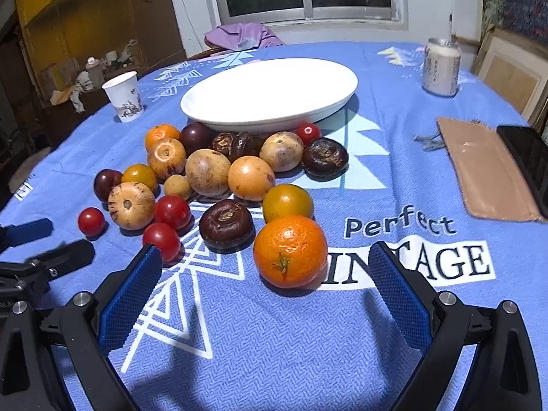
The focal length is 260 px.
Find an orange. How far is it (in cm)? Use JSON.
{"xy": [291, 246], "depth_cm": 13.9}
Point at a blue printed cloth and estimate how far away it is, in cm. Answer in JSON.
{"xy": [221, 350], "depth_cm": 12.2}
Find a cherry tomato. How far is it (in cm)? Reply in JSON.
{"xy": [161, 235], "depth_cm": 17.6}
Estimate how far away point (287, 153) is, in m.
0.233
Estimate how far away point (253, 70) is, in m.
0.453
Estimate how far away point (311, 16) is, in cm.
134.1
